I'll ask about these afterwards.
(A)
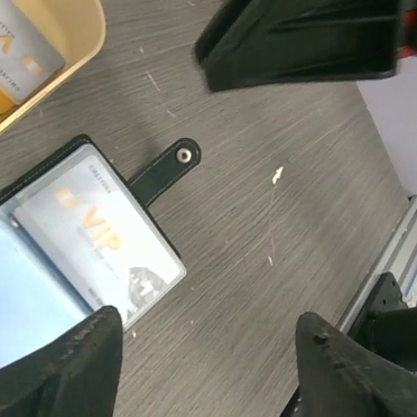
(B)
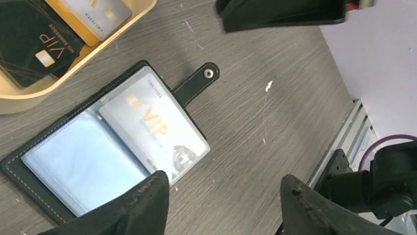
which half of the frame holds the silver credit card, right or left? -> left
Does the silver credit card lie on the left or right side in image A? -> left
